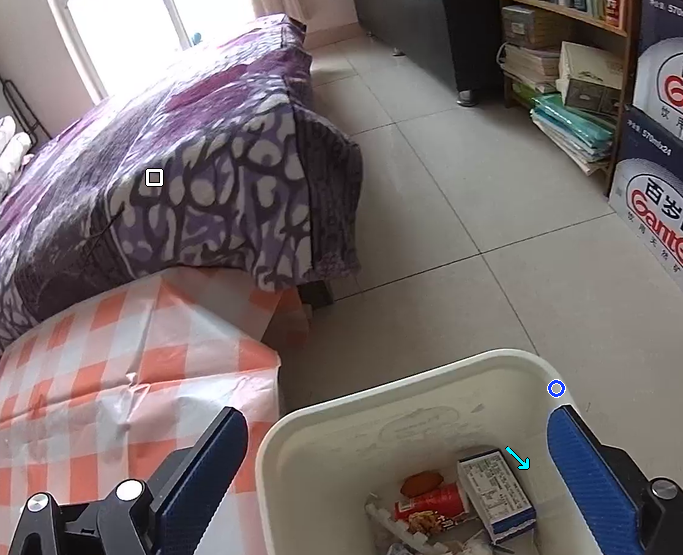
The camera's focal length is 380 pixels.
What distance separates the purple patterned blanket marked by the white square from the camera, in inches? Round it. Around 17 inches
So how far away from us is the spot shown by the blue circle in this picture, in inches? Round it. Around 8 inches
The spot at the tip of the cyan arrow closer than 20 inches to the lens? Yep
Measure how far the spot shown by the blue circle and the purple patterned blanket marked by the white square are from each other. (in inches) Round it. Around 19 inches
